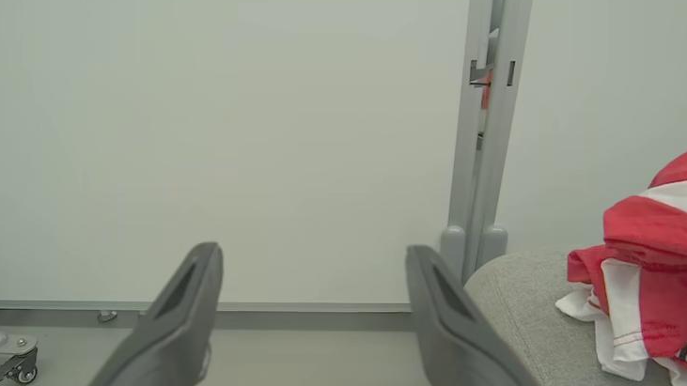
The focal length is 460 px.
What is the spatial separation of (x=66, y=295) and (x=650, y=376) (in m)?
0.884

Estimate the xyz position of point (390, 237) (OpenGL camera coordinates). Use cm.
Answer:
(7.9, -7.5, -77.6)

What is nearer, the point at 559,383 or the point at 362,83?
the point at 559,383

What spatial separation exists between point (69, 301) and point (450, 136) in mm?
747

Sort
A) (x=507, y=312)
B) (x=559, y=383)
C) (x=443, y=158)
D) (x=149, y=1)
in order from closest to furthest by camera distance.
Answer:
(x=559, y=383) < (x=507, y=312) < (x=149, y=1) < (x=443, y=158)

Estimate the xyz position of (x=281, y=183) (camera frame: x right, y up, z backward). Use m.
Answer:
(-0.099, 0.014, -0.737)

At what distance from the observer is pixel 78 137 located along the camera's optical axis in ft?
2.291

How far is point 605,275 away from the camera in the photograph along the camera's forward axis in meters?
0.339

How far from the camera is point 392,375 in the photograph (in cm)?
75.9

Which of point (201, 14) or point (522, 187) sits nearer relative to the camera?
point (201, 14)

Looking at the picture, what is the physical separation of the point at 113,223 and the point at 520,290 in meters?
0.646

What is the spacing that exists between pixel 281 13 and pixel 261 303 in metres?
0.490

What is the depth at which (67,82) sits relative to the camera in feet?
2.183

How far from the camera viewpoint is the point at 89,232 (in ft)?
2.503

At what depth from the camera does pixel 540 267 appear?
0.459 metres

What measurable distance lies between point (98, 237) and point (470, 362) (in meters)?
0.823

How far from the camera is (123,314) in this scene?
2.965ft

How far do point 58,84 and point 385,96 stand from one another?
0.494 meters

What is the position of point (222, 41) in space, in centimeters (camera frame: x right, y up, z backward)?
(-17.2, 21.5, -65.4)

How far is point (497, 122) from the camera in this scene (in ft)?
2.321

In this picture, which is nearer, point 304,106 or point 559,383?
point 559,383

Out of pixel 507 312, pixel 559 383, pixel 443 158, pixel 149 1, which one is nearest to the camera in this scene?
pixel 559 383

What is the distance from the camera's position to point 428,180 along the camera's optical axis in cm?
74.0
